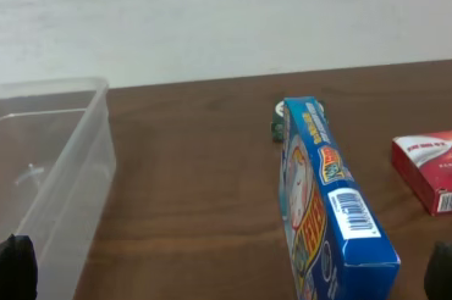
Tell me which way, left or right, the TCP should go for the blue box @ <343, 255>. Relative to the end effector, the blue box @ <343, 255> falls on the right.
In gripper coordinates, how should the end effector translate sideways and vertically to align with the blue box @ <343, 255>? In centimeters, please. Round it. To line the gripper up with the blue box @ <343, 255> in its own frame, it should move 5 centimeters to the right and 6 centimeters down.
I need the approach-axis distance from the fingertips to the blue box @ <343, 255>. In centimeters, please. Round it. The approach-axis offset between the TCP and the blue box @ <343, 255> is 7 centimeters.
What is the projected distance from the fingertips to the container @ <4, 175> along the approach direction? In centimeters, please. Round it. The approach depth from the fingertips to the container @ <4, 175> is about 27 centimeters.
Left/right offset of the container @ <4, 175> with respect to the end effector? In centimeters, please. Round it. The left/right displacement of the container @ <4, 175> relative to the tool tip is 23 centimeters to the left.
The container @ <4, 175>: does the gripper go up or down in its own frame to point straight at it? To aim directly at the container @ <4, 175>, the end effector must shift, in its own frame, down.
